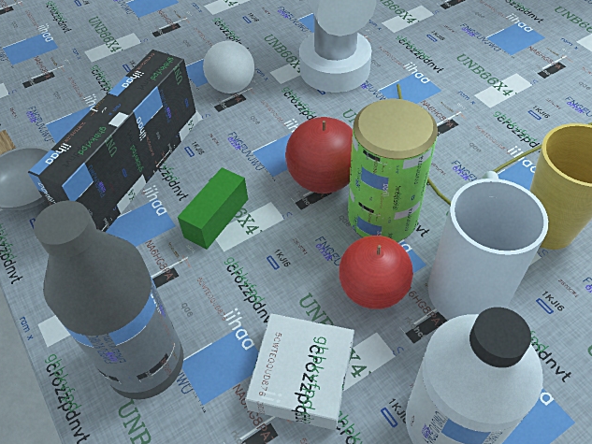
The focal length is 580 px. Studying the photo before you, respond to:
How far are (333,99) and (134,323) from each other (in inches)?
14.70

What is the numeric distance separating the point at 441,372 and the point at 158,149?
0.37 metres

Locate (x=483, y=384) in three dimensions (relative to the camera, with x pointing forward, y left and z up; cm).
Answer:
(32.4, -10.5, -9.0)

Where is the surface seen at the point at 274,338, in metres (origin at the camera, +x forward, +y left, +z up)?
(0.454, 0.017, -0.091)

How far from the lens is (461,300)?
454 millimetres

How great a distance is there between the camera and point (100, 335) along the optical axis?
363 mm

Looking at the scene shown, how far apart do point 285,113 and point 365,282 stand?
0.26 meters

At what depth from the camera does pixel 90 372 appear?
1.540ft

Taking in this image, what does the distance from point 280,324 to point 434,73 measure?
0.37m

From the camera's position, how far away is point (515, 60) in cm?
68.0

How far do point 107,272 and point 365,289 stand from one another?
203 mm

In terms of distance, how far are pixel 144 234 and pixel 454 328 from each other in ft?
1.03

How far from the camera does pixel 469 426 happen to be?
0.34 metres

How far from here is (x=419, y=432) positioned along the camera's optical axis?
1.323 ft

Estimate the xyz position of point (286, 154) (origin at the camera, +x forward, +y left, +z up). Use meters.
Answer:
(0.546, 0.009, 0.063)

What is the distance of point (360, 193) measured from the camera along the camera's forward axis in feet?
1.60

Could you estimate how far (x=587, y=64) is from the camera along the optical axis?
671 mm

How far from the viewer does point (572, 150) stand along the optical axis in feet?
1.62
